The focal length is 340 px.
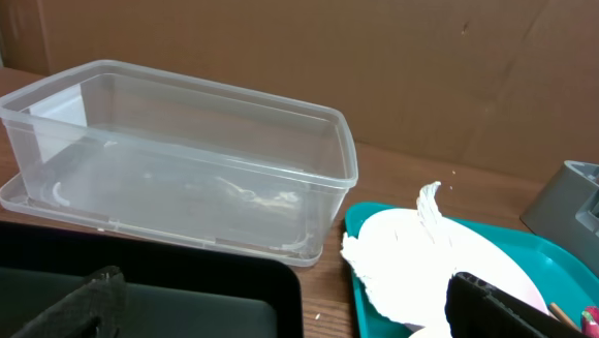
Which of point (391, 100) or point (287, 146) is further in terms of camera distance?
point (391, 100)

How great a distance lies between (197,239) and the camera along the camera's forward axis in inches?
12.82

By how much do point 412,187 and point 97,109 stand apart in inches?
17.95

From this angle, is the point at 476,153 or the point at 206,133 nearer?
the point at 206,133

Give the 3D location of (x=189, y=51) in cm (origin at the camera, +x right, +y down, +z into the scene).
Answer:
(-18.5, -19.8, 55.4)

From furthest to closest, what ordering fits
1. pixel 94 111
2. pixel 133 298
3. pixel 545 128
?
1. pixel 545 128
2. pixel 94 111
3. pixel 133 298

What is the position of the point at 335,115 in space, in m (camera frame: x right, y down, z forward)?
(0.043, -0.066, 0.416)

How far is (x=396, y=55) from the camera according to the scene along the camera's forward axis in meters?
0.55

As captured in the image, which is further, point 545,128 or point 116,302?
point 545,128

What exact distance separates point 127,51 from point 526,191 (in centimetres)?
74.1

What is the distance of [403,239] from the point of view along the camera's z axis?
0.38 m

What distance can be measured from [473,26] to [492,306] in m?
0.56

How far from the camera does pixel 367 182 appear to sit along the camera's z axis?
0.51 m

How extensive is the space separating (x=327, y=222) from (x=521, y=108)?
0.48m

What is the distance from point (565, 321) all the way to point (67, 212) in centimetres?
50.2

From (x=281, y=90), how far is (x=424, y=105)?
0.25 meters

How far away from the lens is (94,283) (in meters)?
0.08

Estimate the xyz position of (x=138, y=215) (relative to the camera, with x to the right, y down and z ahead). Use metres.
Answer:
(-0.155, 0.045, 0.317)

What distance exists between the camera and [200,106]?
42.8cm

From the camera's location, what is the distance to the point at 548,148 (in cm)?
62.8

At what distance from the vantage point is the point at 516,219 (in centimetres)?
51.9

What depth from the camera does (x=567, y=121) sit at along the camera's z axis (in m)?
0.60

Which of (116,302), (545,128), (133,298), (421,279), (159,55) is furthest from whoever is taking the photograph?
(545,128)
